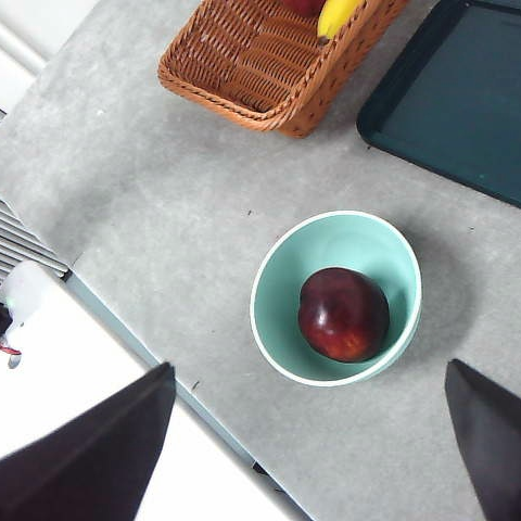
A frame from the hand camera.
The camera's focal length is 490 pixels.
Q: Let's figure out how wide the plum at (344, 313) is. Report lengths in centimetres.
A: 6.1 cm
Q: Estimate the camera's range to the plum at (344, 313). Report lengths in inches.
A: 12.1 in
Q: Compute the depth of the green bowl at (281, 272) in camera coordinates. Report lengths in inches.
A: 14.2 in
